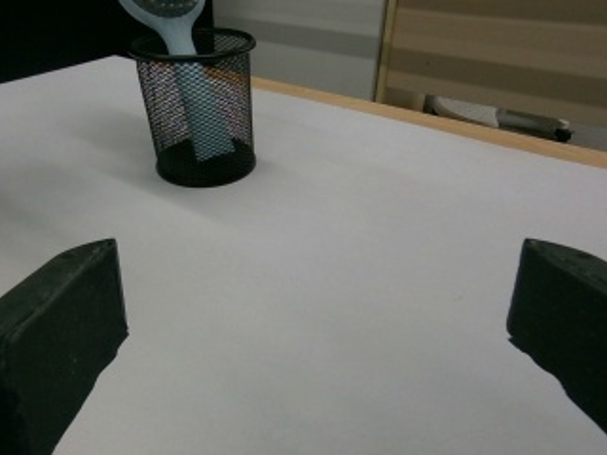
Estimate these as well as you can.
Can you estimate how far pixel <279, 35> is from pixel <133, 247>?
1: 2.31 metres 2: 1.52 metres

2

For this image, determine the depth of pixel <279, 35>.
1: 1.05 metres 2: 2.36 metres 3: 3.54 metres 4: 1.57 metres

4

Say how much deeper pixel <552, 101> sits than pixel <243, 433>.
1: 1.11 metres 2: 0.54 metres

1

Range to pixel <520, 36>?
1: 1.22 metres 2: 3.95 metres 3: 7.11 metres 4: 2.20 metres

1

